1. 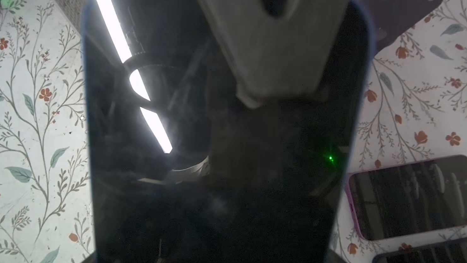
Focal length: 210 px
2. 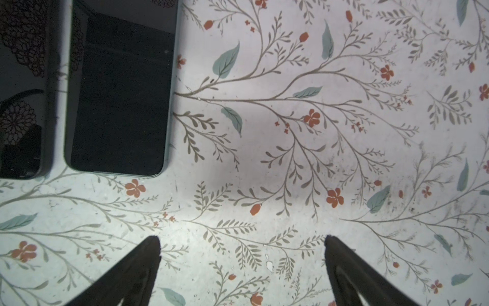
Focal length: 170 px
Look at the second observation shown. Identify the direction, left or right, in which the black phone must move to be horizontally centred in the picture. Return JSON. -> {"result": "right"}
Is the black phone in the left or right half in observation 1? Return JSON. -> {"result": "right"}
